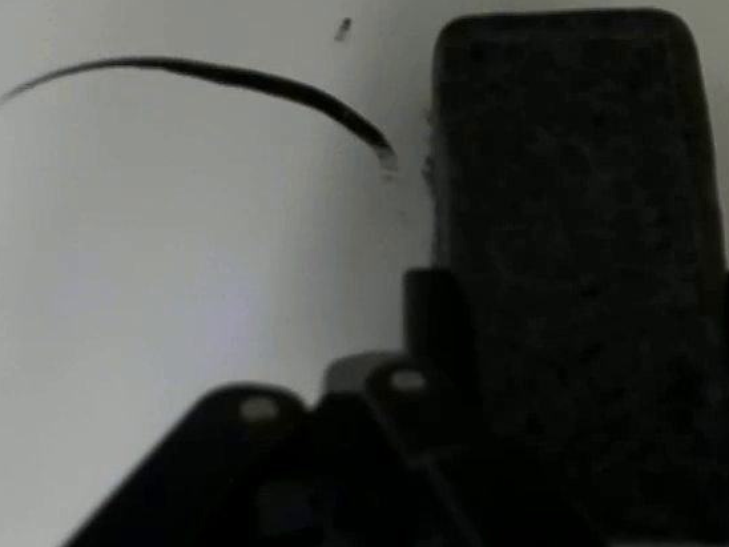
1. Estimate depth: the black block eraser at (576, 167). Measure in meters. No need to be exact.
0.16
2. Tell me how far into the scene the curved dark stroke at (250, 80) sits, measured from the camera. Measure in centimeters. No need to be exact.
21
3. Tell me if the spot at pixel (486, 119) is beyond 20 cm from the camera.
No
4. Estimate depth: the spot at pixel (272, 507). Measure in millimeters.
114
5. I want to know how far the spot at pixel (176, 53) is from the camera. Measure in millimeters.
207
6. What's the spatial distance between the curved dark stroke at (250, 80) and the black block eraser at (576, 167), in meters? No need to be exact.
0.08
